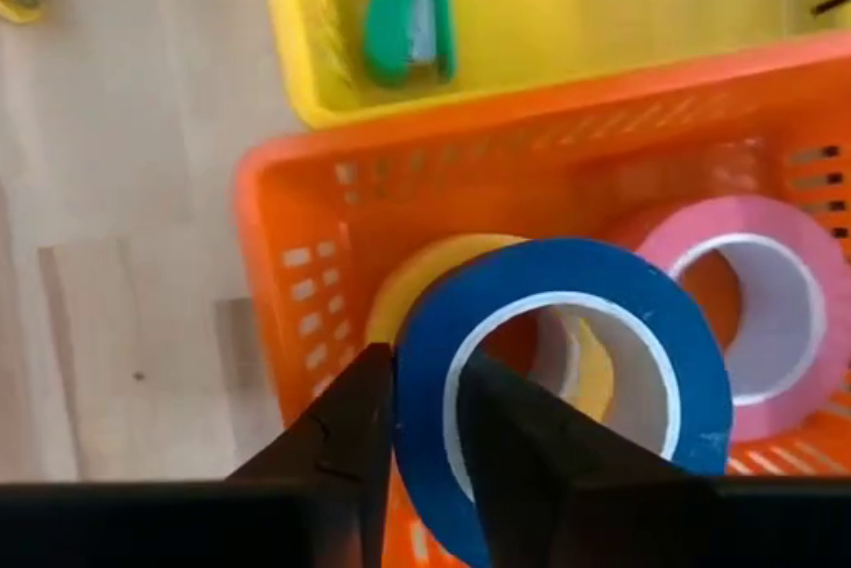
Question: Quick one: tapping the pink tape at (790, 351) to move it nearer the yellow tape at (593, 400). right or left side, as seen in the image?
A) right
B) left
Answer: A

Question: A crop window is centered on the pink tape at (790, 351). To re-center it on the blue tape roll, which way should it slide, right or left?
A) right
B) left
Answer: B

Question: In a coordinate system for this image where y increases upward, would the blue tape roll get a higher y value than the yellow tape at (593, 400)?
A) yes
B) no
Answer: A

